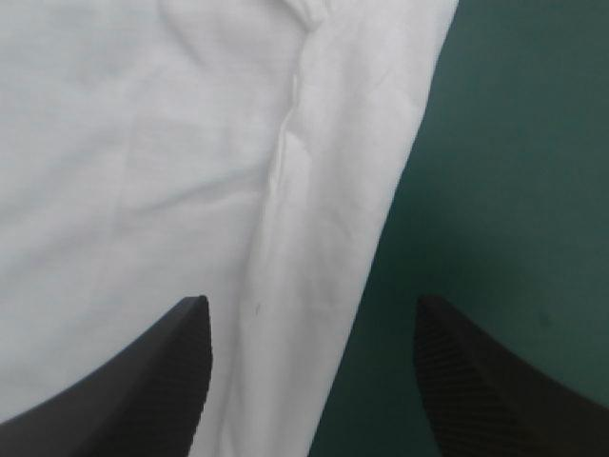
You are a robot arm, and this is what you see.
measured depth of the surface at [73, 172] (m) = 0.20
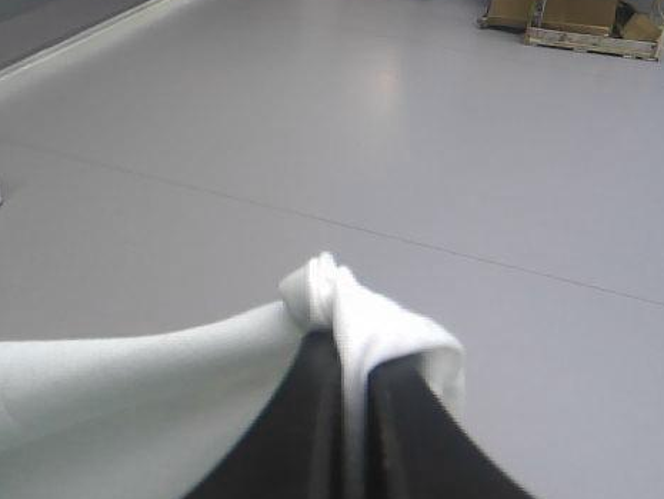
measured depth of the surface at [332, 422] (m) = 0.09
